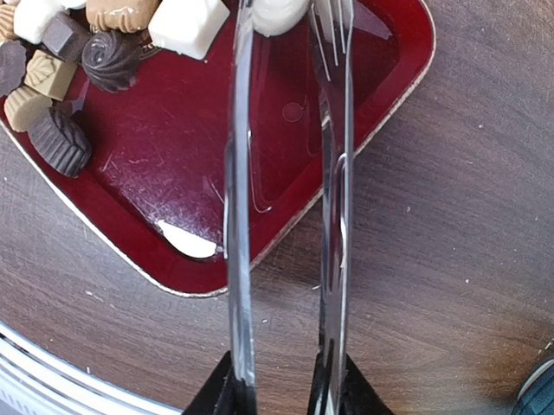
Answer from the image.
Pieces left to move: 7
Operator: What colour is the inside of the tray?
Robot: The inside of the tray is dark red.
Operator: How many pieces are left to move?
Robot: 7 pieces
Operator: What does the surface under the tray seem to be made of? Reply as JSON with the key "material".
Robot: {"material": "wood"}
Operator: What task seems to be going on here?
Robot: A pale, rounded sweet seems to be getting picked up with a pair of tongs.
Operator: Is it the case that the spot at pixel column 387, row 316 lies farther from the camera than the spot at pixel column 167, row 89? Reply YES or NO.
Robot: YES
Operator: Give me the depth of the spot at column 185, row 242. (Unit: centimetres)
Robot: 13.1 centimeters
